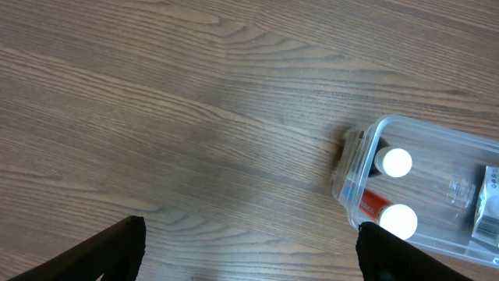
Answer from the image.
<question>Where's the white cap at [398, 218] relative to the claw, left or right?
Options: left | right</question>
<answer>right</answer>
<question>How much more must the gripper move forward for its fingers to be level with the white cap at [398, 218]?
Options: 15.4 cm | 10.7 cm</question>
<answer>10.7 cm</answer>
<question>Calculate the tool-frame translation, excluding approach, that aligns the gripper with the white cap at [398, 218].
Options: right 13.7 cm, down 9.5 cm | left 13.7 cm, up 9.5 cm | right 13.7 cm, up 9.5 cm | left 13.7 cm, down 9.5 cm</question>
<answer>right 13.7 cm, down 9.5 cm</answer>
